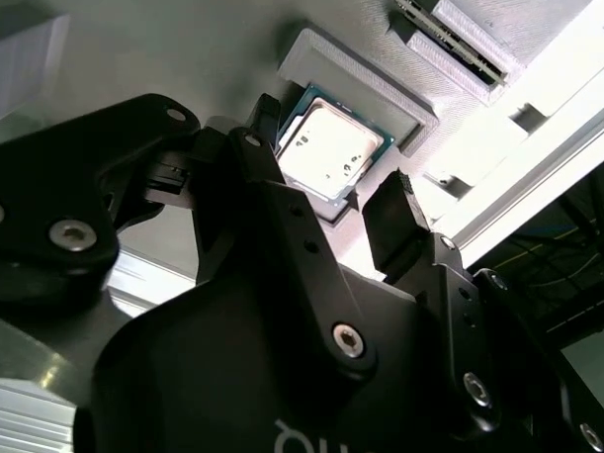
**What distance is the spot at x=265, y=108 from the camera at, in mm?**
Close to 133 millimeters.

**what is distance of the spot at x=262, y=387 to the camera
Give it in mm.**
Approximately 62 millimeters.

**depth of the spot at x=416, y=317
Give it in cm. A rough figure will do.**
Depth: 9 centimeters.

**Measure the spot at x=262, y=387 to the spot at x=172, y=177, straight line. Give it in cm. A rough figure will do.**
roughly 6 centimeters

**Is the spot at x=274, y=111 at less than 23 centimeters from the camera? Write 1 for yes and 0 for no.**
1

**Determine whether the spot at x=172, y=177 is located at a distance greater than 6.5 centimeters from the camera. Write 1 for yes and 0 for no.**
1

